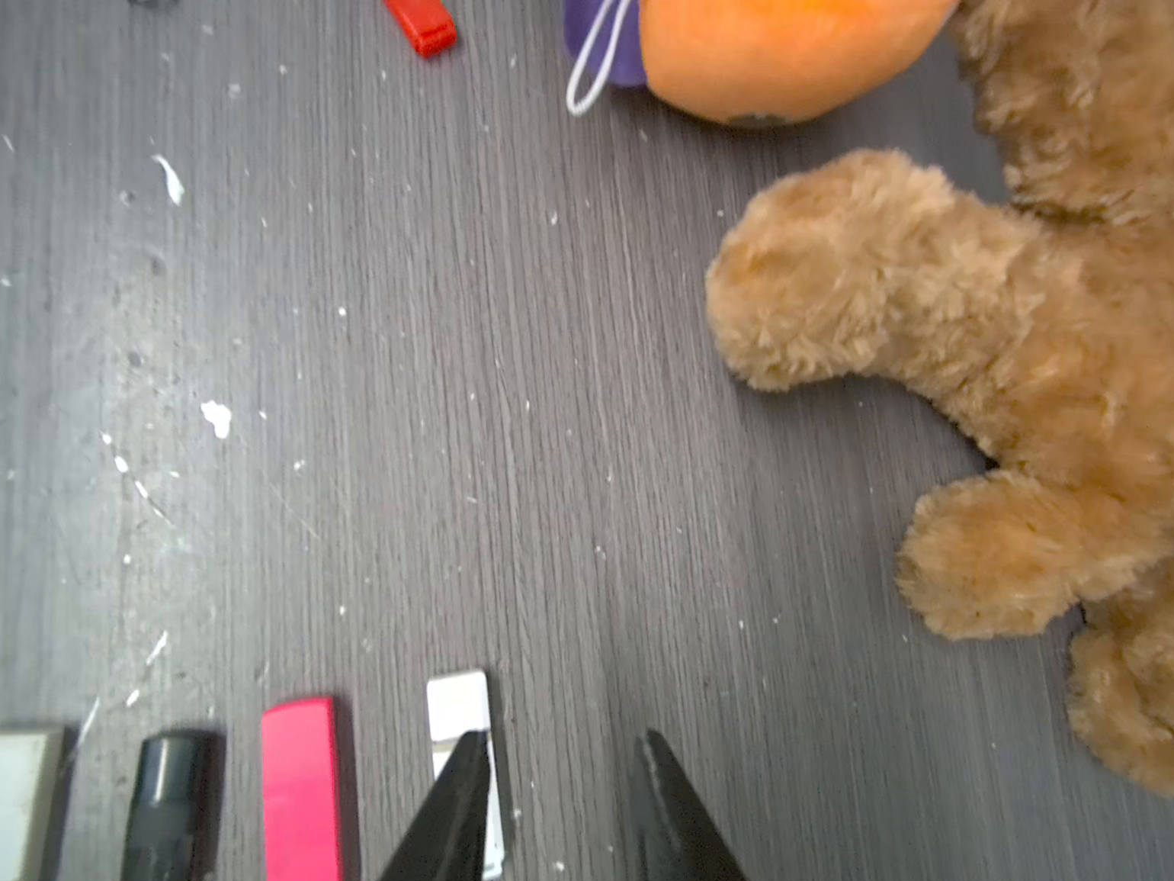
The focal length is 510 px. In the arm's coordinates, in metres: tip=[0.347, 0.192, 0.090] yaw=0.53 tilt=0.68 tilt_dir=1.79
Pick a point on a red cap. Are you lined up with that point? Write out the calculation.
Red cap: pixel (300, 757)
Where the gripper would land, going straight down: (516, 669)
Gap right in the image ≈ -0.063 m
Gap up in the image ≈ -0.020 m
Image right, in the arm's axes = (cos(yaw), sin(yaw)) = (cos(0.53), sin(0.53)) = (0.863, 0.506)
Image up, in the arm's axes = (-sin(yaw), cos(yaw)) = (-0.506, 0.863)
Move = gap right × image right + gap up × image up = -0.063 × (0.863, 0.506) + (-0.020) × (-0.506, 0.863) = (-0.044, -0.049) m
Goal = tip + move = (0.347, 0.192) + (-0.044, -0.049) = (0.303, 0.143) m
Length of the move = √((-0.044)² + (-0.049)²) = 0.066 m
Lined up (within 0.02 m)? 0.066 ≥ 0.02, so no
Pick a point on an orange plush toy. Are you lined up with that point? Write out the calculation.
Orange plush toy: pixel (1103, 319)
Where the gripper would land, going straight down: (516, 669)
Gap right in the image ≈ 0.172 m
Gap up in the image ≈ 0.104 m
Image right, in the arm's axes = (cos(yaw), sin(yaw)) = (cos(0.53), sin(0.53)) = (0.863, 0.506)
Image up, in the arm's axes = (-sin(yaw), cos(yaw)) = (-0.506, 0.863)
Move = gap right × image right + gap up × image up = 0.172 × (0.863, 0.506) + 0.104 × (-0.506, 0.863) = (0.096, 0.177) m
Goal = tip + move = (0.347, 0.192) + (0.096, 0.177) = (0.443, 0.369) m
Length of the move = √(0.096² + 0.177²) = 0.201 m
Lined up (within 0.02 m)? 0.201 ≥ 0.02, so no
